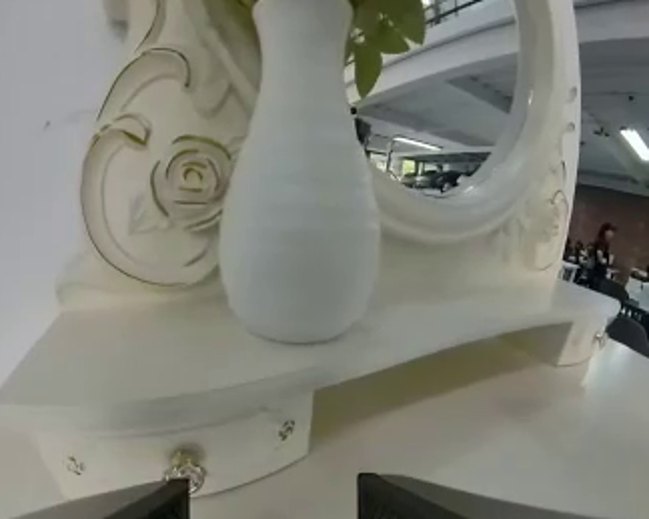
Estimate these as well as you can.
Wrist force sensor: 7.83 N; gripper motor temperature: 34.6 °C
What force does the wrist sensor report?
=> The wrist force sensor reports 7.83 N.
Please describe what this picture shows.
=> A white vase with green leaves above it stands on the raised shelf of an ornate cream dressing table with a mirror, while people and furniture are visible in a large indoor space behind it.
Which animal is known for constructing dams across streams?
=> The beaver is known for constructing dams across streams.
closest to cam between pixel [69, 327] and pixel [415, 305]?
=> pixel [69, 327]
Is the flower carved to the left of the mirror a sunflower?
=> No, the carved flower resembles a rose.
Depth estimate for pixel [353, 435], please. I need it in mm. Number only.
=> 211
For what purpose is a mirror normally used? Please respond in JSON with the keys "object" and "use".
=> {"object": "mirror", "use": "viewing one's reflection"}
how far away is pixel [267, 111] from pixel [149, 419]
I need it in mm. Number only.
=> 167
